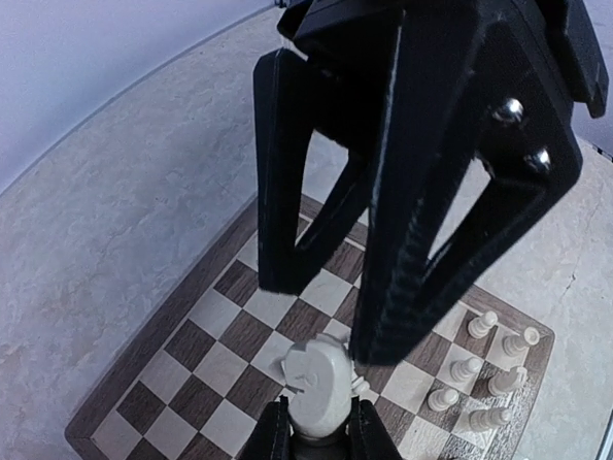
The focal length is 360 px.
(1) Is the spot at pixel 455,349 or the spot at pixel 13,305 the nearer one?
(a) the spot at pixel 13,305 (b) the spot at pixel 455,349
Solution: b
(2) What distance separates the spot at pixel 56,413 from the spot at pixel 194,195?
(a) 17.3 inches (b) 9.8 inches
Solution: b
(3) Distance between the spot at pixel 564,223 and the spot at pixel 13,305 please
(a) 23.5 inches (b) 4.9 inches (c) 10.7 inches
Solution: a
